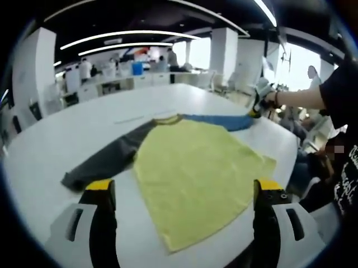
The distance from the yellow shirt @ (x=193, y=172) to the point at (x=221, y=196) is 3.5 inches.
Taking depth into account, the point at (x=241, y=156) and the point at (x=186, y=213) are 9.0 inches apart.
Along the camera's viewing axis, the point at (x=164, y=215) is 7.1 inches out.
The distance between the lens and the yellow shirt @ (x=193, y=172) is 10.6 inches.
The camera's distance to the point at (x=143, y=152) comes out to 12.5 inches.
